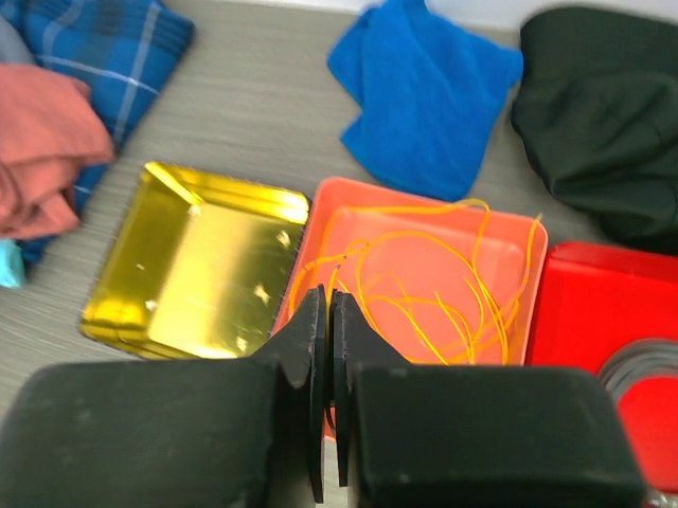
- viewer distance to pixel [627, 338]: 334 mm
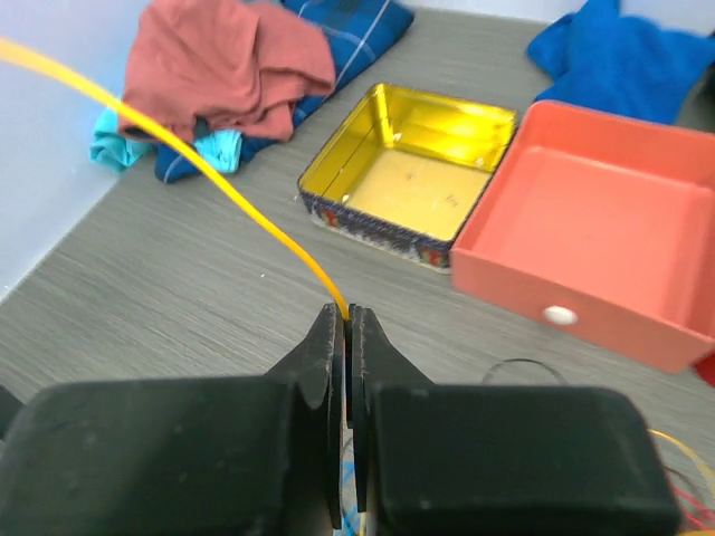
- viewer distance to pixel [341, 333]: 117 mm
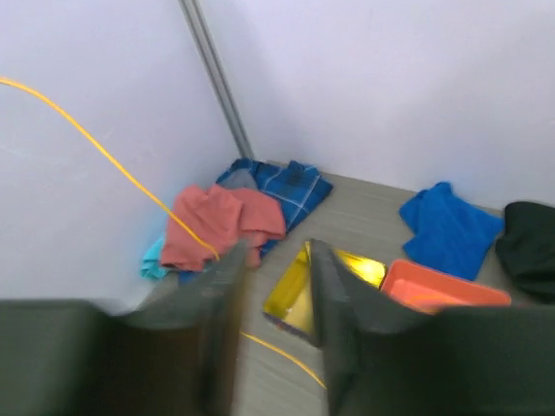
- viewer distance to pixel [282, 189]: 873 mm
